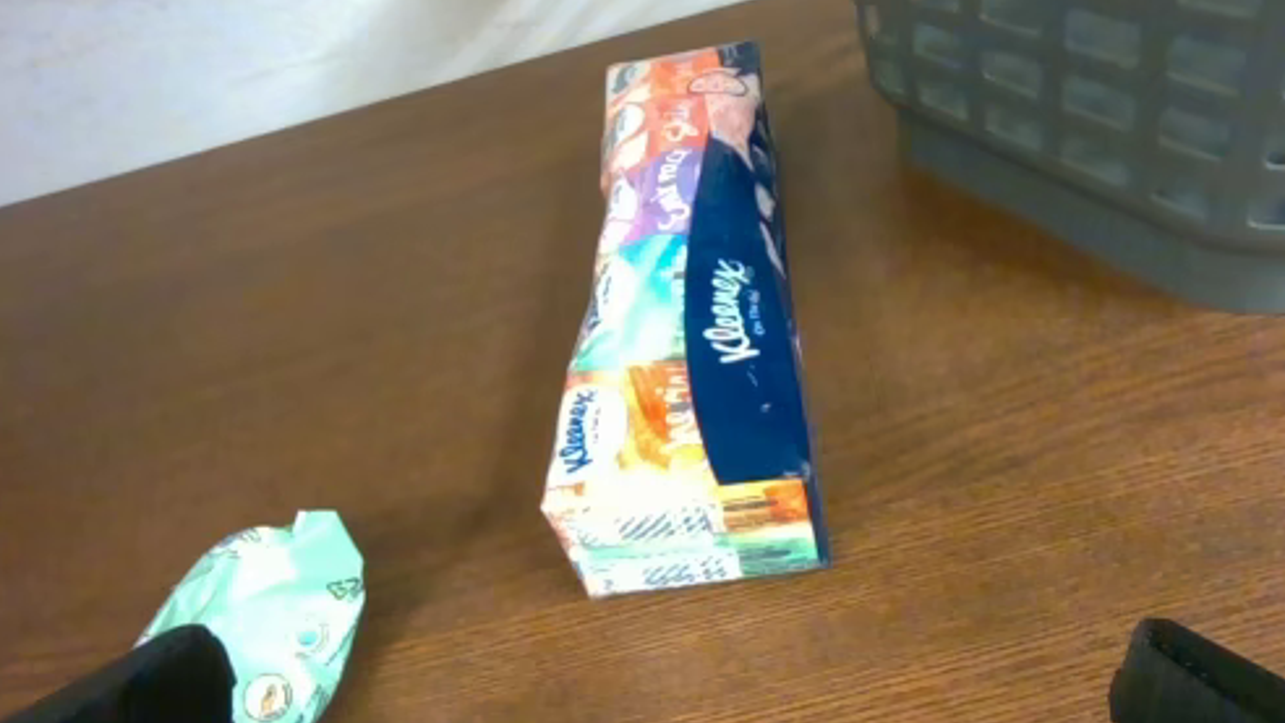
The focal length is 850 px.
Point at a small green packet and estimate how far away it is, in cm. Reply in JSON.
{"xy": [270, 591], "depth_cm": 24.3}
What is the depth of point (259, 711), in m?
0.09
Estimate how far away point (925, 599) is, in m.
0.24
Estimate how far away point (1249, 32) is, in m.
0.21
